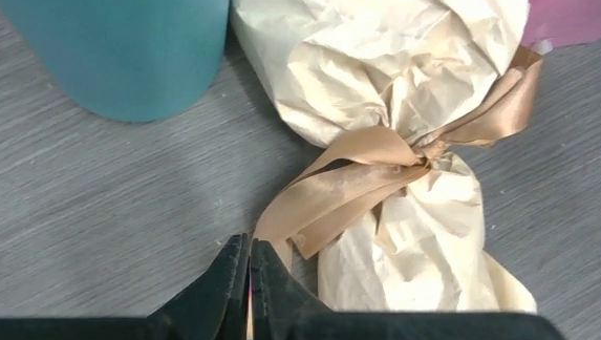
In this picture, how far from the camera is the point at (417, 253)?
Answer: roughly 215 mm
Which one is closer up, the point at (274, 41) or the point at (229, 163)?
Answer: the point at (274, 41)
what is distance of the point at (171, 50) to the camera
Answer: roughly 165 mm
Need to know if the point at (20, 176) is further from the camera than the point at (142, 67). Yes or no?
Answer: yes
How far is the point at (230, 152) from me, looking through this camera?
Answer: roughly 263 mm
